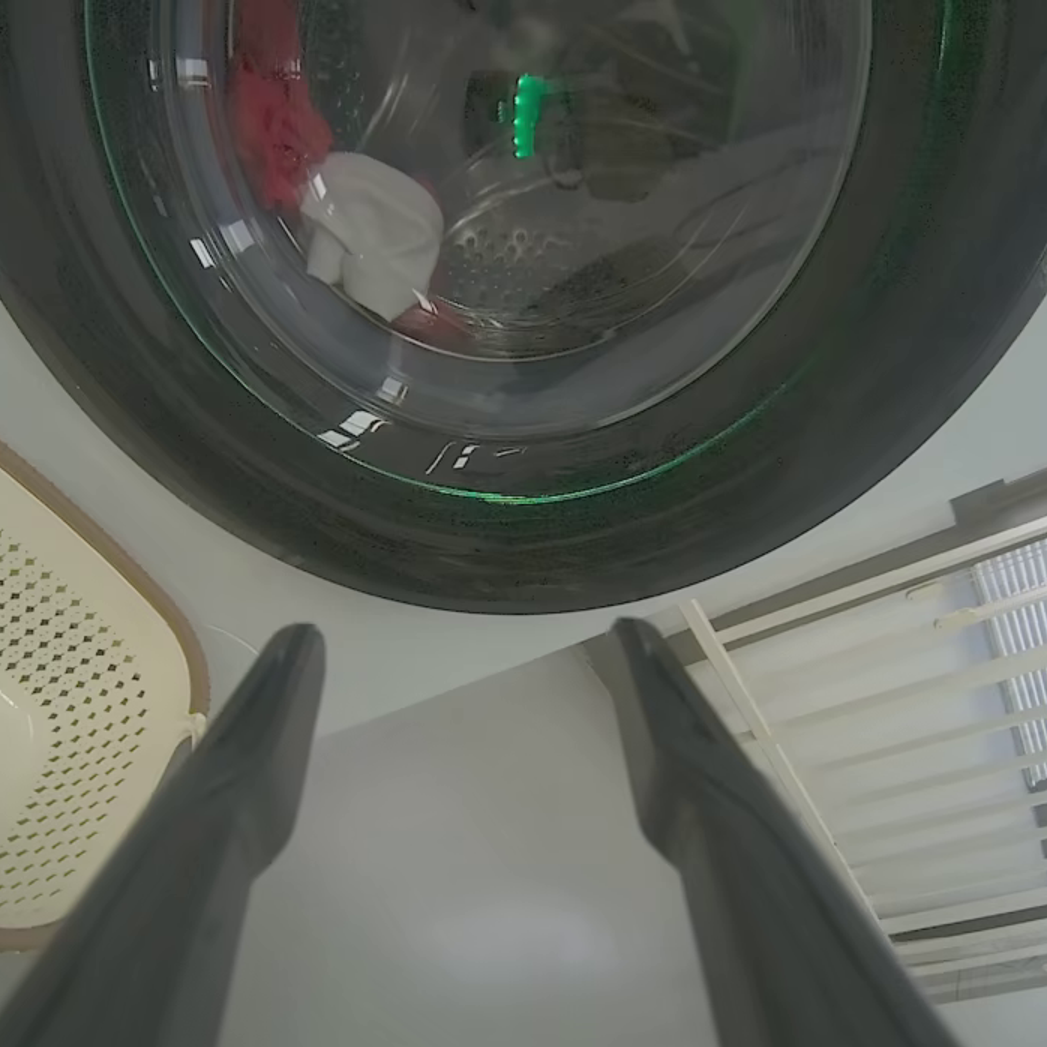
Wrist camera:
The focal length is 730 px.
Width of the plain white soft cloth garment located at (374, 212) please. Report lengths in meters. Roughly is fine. around 0.09 m
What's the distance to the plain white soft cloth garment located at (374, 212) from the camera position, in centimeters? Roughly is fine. around 42 cm
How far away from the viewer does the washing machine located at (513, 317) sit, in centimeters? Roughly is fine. around 44 cm
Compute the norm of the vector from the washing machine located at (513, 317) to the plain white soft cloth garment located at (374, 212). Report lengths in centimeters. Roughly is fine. around 10 cm
